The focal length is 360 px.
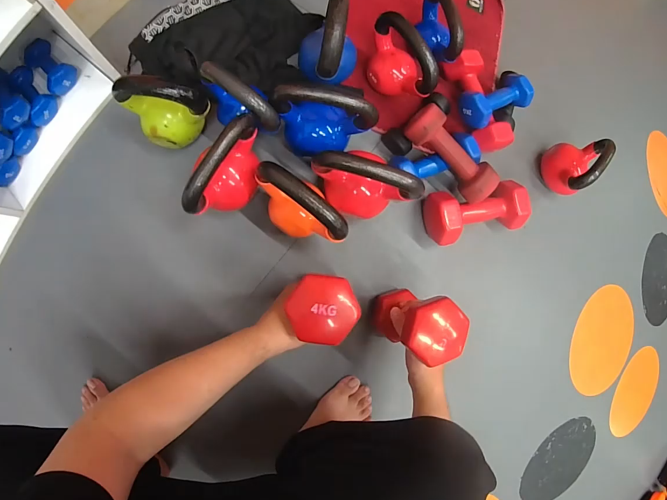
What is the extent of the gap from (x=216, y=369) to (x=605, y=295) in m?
0.838

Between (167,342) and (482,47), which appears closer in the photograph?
(167,342)

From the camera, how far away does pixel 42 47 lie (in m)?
0.512

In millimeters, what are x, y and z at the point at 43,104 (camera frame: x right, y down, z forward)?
(-579, -297, 501)

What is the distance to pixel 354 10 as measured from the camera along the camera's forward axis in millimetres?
646

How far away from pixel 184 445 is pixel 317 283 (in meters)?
0.488

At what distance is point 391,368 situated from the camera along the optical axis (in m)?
0.646

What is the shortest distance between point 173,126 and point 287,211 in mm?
235

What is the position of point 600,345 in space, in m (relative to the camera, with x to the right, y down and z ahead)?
(0.683, 0.240, 0.701)

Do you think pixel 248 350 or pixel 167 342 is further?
pixel 167 342

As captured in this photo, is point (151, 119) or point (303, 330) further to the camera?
point (151, 119)

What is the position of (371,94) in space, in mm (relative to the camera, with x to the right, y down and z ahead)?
(77, -299, 645)

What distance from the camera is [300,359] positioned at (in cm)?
61.4

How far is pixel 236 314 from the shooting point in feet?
2.014

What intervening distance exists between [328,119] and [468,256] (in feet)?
1.241

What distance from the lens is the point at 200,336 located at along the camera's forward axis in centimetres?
59.8

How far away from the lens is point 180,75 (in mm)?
534

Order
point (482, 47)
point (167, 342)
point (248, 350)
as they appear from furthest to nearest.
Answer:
point (482, 47), point (167, 342), point (248, 350)

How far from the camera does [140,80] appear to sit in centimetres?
43.6

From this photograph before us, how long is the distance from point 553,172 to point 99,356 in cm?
98.4

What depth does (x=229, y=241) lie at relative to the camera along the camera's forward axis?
0.599 metres

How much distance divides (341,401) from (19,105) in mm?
841

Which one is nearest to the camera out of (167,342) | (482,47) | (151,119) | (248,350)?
(248,350)
